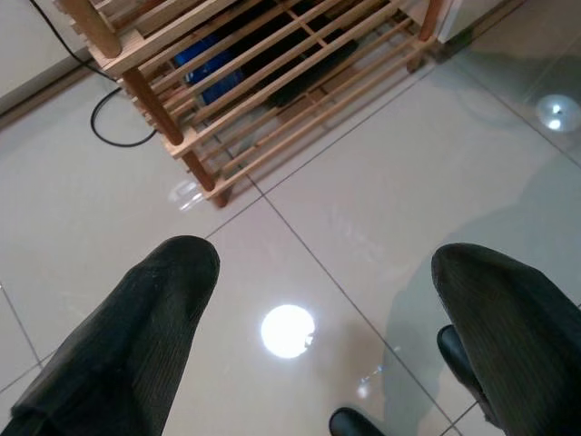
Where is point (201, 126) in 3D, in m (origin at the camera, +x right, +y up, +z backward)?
(-0.180, 0.178, -0.721)

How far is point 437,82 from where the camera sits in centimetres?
84.8

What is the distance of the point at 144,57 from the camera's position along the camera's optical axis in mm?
364

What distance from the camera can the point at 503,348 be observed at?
0.072 m

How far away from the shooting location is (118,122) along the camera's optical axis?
0.852 m

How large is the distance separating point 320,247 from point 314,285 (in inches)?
3.02

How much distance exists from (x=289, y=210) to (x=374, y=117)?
0.936ft

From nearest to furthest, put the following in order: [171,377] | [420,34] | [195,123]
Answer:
[171,377] → [195,123] → [420,34]

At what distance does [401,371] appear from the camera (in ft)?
2.163

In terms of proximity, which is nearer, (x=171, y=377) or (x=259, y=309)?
(x=171, y=377)

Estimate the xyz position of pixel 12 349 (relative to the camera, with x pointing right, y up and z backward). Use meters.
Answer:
(-0.541, -0.251, -0.706)

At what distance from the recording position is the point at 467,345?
0.087 meters

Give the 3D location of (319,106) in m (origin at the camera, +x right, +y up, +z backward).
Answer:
(0.054, 0.243, -0.806)

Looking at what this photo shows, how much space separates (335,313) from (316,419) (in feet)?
0.599

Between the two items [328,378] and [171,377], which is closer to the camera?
[171,377]

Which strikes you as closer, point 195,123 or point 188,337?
point 188,337

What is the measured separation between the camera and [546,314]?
6.4 centimetres

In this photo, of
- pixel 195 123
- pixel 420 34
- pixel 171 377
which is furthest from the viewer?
pixel 420 34

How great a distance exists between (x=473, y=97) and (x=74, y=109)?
36.53 inches

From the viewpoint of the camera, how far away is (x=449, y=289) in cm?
9.3

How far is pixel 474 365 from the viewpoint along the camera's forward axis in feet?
0.276

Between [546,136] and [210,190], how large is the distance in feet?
2.403

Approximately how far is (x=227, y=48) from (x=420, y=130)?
445 millimetres
